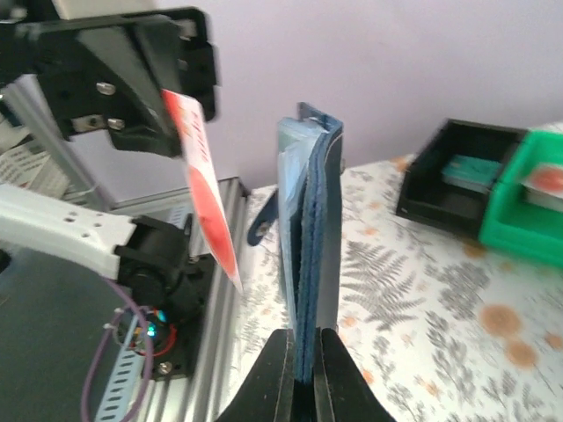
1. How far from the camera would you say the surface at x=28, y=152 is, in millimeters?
Approximately 1060 millimeters
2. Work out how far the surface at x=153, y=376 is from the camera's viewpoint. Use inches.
Approximately 18.5 inches
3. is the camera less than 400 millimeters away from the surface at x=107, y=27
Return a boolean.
True
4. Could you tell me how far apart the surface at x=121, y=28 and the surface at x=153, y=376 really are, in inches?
Approximately 16.2 inches
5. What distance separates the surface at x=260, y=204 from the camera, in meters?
Approximately 0.689 meters
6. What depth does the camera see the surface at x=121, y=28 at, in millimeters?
Approximately 198 millimeters
